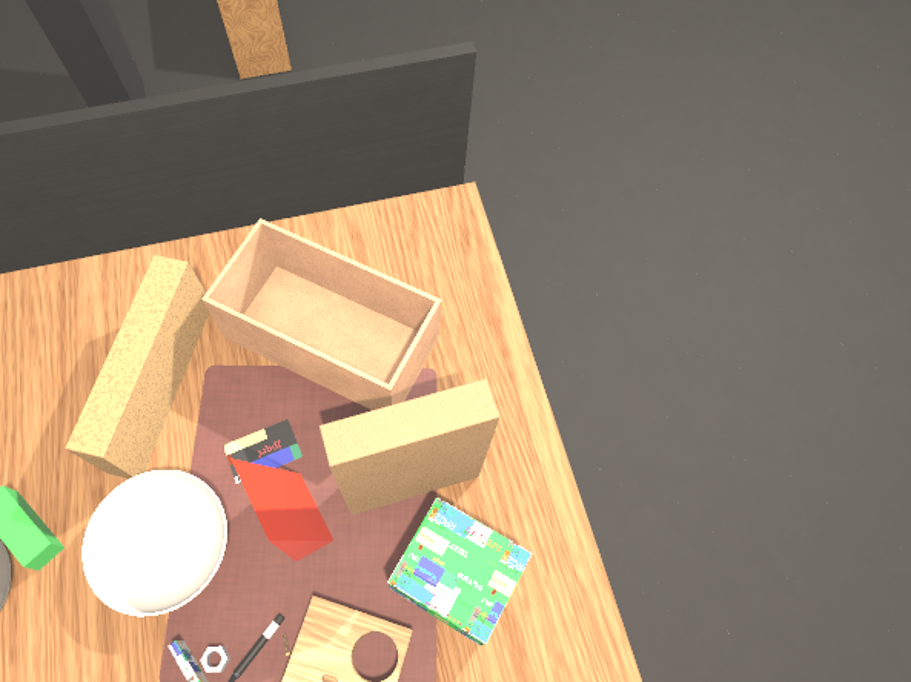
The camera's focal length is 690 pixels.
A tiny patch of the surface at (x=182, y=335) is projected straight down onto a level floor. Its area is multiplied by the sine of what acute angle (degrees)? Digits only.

0

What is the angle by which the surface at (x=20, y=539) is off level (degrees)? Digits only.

0

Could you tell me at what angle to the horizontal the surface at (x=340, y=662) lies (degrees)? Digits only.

0

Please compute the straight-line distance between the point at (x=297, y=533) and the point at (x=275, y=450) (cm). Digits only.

15.6

